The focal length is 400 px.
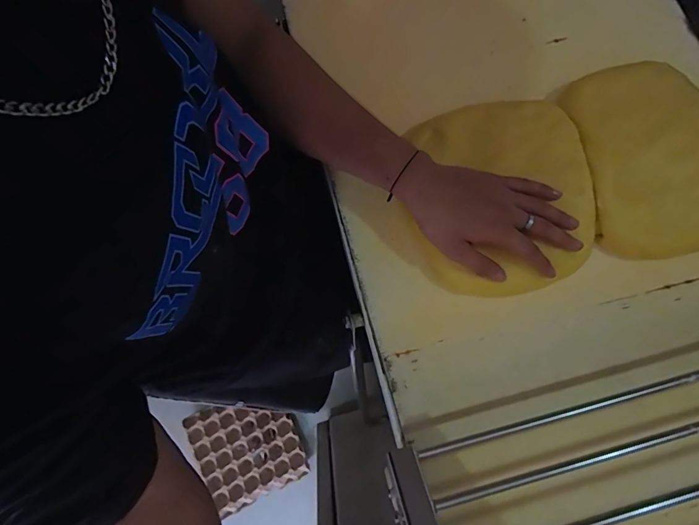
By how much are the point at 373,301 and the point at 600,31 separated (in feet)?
1.64

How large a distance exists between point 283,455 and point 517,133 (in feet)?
3.58

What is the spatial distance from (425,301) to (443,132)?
186 mm

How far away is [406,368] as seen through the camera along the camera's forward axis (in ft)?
1.38

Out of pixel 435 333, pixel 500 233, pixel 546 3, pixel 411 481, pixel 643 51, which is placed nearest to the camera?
pixel 411 481

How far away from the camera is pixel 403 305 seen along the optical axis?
0.43 meters

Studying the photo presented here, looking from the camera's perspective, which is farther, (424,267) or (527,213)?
(424,267)

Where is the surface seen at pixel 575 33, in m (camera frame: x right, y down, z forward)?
(0.314, -0.319, 0.562)

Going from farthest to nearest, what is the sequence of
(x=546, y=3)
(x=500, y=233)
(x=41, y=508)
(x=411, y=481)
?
1. (x=546, y=3)
2. (x=500, y=233)
3. (x=411, y=481)
4. (x=41, y=508)

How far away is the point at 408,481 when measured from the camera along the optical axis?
32.4 cm

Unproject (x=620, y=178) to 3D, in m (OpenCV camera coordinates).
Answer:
(0.283, -0.087, 0.422)

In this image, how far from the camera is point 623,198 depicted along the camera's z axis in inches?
16.72

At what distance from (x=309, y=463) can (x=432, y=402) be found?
2.923 feet

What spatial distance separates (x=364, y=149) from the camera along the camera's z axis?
1.263 feet

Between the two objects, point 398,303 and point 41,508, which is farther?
point 398,303

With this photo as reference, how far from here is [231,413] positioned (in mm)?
1229

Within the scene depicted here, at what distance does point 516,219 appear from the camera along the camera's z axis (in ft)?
1.27

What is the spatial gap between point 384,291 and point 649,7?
0.53 m

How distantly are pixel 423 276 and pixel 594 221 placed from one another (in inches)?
7.39

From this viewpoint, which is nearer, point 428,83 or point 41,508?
point 41,508

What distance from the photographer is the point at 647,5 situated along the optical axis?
0.54 meters

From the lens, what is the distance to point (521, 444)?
398mm

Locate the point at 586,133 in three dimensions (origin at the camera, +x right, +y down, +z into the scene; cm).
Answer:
(25.3, -13.8, 43.1)
